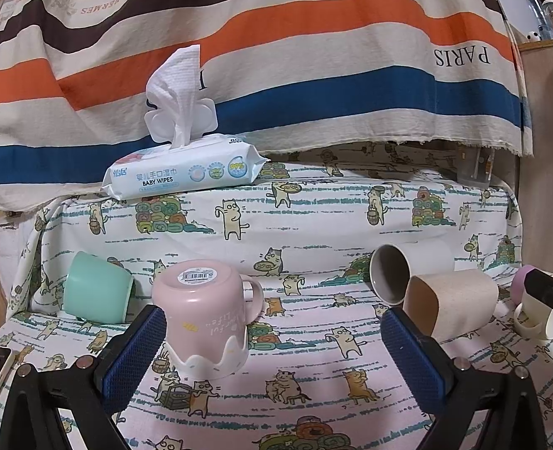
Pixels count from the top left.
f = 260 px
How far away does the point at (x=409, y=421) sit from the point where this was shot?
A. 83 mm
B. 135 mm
B.
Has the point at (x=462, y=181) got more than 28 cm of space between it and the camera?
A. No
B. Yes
B.
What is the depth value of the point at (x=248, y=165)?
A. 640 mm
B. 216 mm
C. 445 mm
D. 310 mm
D.
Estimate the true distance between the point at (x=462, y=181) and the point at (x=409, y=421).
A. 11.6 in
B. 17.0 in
B.
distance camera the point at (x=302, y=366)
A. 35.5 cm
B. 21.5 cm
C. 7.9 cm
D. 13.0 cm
B.
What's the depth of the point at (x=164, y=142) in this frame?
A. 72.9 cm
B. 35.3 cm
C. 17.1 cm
B.
